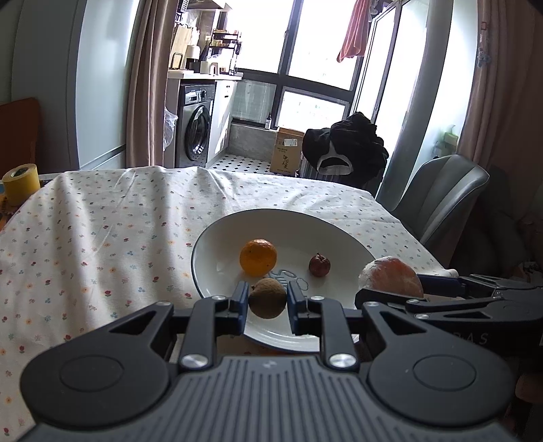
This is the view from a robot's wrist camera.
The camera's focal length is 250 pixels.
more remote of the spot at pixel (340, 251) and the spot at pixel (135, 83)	spot at pixel (135, 83)
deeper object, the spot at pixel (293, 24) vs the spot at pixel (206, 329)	spot at pixel (293, 24)
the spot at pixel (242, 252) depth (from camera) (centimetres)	25.5
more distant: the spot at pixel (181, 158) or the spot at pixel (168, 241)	spot at pixel (181, 158)
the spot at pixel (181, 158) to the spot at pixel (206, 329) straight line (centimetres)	173.2
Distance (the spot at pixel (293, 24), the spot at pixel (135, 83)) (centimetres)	204.5
